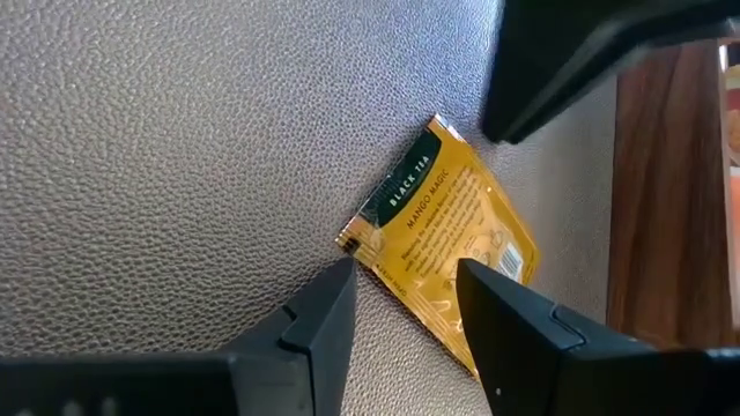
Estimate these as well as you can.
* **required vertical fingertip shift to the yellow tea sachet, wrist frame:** 0.4 in up
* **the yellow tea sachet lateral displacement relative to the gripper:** 0.4 in right
